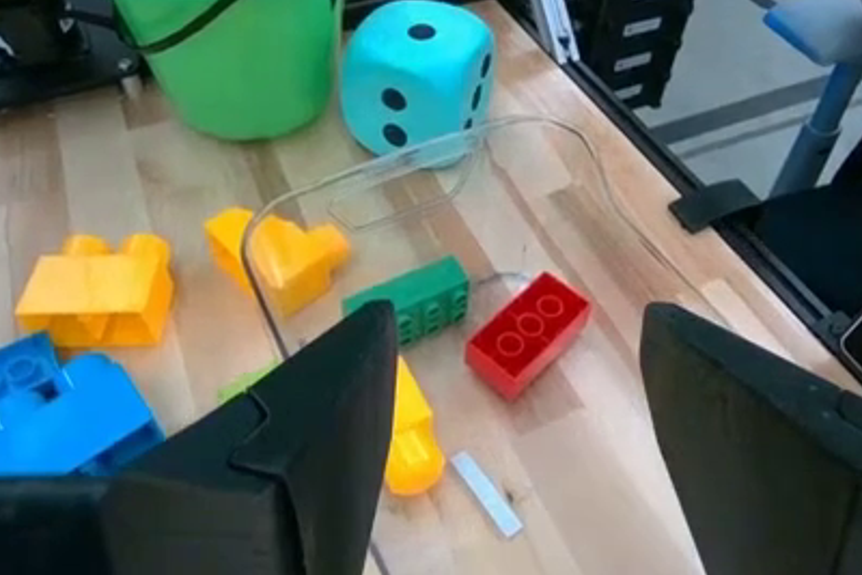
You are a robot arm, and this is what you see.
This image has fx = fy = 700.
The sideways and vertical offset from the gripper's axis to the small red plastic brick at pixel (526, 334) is 2.1 cm right and 12.1 cm down.
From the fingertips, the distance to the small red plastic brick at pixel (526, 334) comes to 24.6 cm.
